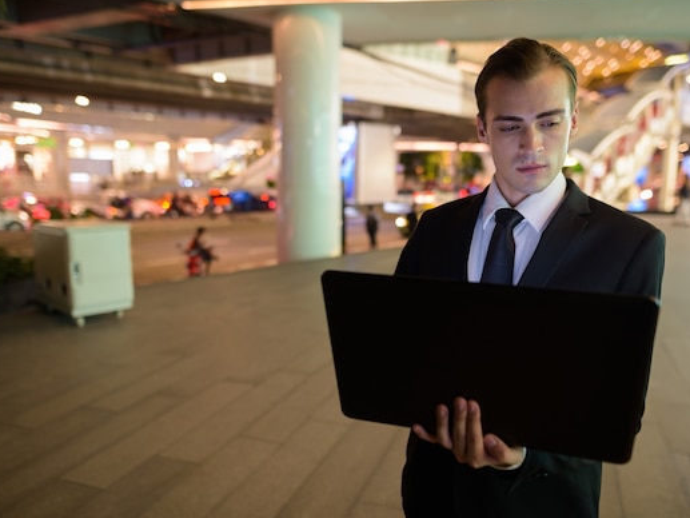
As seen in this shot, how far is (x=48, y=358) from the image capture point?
493cm

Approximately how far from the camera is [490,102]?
126cm

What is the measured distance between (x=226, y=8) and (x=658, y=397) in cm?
937

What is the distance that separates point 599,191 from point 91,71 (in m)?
23.7

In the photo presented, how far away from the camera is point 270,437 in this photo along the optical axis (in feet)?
11.3

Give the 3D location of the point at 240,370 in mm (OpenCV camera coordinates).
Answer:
(-885, 950, 4622)

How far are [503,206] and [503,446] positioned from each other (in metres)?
0.57

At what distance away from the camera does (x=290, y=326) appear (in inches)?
235

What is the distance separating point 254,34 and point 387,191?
13.4m

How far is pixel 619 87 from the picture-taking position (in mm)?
34902

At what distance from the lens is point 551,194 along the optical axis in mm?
1304

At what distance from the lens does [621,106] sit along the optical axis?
1124 inches

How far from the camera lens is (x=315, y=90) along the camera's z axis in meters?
10.2

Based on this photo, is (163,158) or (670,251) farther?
(163,158)

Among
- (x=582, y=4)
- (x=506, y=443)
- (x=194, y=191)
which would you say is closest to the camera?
(x=506, y=443)

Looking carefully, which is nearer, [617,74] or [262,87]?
[262,87]

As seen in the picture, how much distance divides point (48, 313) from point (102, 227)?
1.37 meters

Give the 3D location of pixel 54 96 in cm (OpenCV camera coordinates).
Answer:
(-1087, -606, 2052)

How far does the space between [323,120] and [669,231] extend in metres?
12.8

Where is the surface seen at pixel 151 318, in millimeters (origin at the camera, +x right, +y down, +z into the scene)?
(-2244, 690, 6325)

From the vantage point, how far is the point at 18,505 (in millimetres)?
2739

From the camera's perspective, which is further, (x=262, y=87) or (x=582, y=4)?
(x=262, y=87)

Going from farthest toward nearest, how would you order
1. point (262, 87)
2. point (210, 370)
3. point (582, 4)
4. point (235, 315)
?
point (262, 87) → point (582, 4) → point (235, 315) → point (210, 370)
